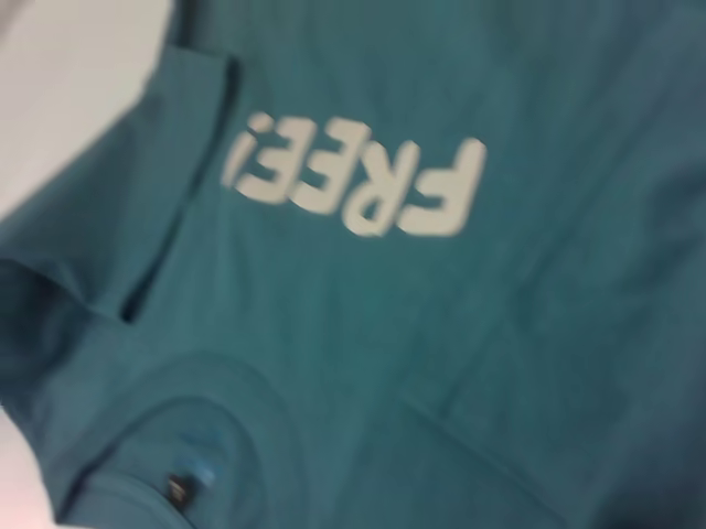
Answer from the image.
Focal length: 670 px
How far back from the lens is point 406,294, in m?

0.298 m from the camera.

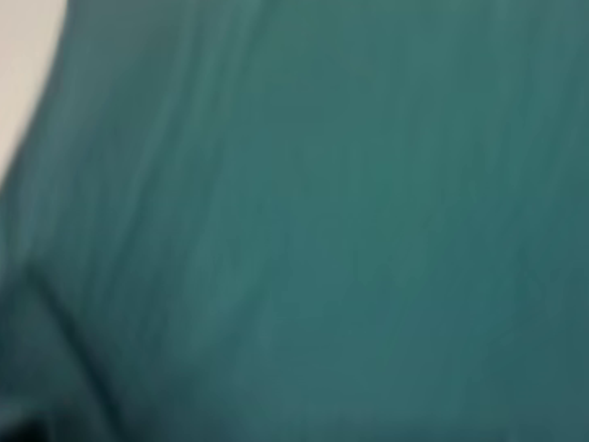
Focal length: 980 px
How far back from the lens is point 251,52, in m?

0.499 m from the camera.

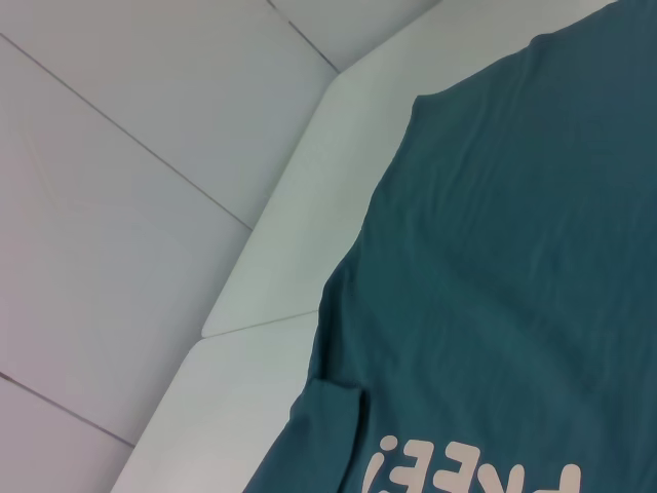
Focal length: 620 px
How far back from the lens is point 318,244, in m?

0.797 m from the camera.

